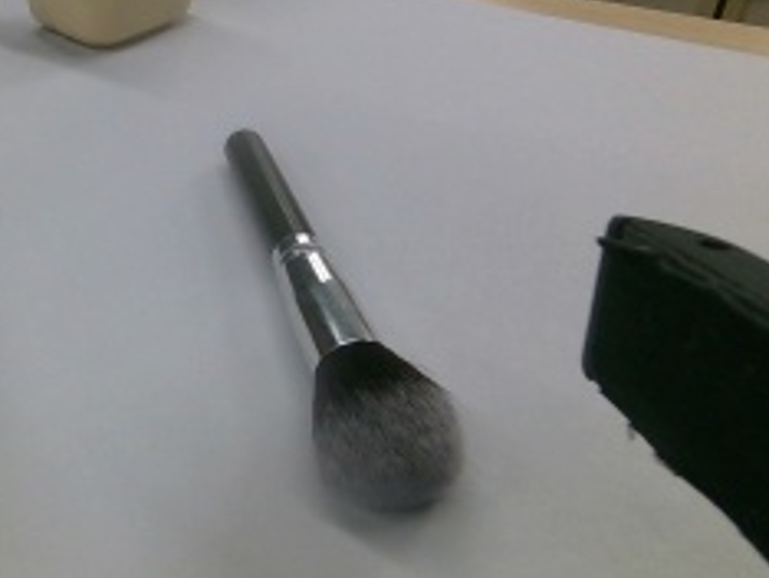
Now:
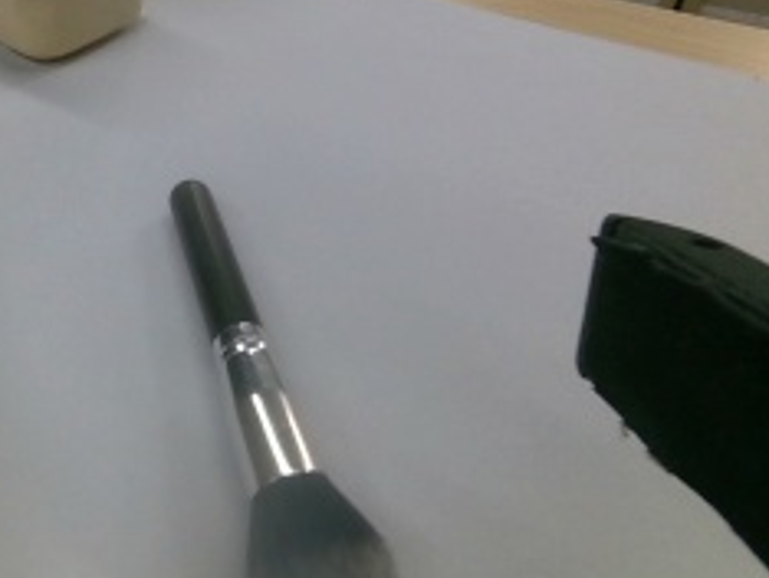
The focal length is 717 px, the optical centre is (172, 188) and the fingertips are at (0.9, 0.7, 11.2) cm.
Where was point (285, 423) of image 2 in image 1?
[344, 305]
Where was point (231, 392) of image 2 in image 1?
[291, 288]
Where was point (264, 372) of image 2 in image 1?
[321, 270]
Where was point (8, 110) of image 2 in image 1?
[66, 85]
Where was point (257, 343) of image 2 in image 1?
[314, 250]
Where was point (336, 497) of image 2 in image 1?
[394, 359]
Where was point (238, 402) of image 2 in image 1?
[298, 295]
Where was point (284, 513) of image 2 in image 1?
[346, 369]
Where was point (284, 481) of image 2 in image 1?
[344, 348]
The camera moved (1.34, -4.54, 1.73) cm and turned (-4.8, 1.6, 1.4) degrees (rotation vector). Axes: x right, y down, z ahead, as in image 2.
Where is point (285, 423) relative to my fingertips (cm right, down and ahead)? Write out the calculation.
Match in image 1: (344, 305)
Lens distortion: small
Corrected for the turn = (344, 305) rotated by (4.8, -1.6, -1.4) degrees = (323, 240)
Disparity in y = 240 - 423 = -183 px
Pixels from centre = 240 - 188 = 52 px
Depth = (focal length * move down - pixels from centre * move ahead) / disparity = (717 * (-4.54) - 52 * 1.73) / (-183) = (-3255.18 - 89.96) / (-183) = -3345.14 / (-183) = 18.3 cm
Right of the camera = (x - centre x) * depth / focal length = (285 - 172) * 18.3 / 717 = 2.9 cm
Down from the camera = (y - centre y) * depth / focal length = (423 - 188) * 18.3 / 717 = 6.0 cm
Offset = (right, down, depth) - fingertips = (2.9, 6.0, 18.3) - (0.9, 0.7, 11.2) = (2.0, 5.3, 7.1) cm
Would the fingertips close on that exact spot? no
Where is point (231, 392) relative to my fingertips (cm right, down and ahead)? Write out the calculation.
Match in image 1: (291, 288)
Lens distortion: small
Corrected for the turn = (291, 288) rotated by (4.8, -1.6, -1.4) degrees = (271, 224)
Disparity in y = 224 - 392 = -168 px
Pixels from centre = 224 - 188 = 36 px
Depth = (focal length * move down - pixels from centre * move ahead) / disparity = (717 * (-4.54) - 36 * 1.73) / (-168) = (-3255.18 - 62.28) / (-168) = -3317.46 / (-168) = 19.7 cm
Right of the camera = (x - centre x) * depth / focal length = (231 - 172) * 19.7 / 717 = 1.6 cm
Down from the camera = (y - centre y) * depth / focal length = (392 - 188) * 19.7 / 717 = 5.6 cm
Offset = (right, down, depth) - fingertips = (1.6, 5.6, 19.7) - (0.9, 0.7, 11.2) = (0.7, 4.9, 8.5) cm
Would the fingertips close on that exact spot? no
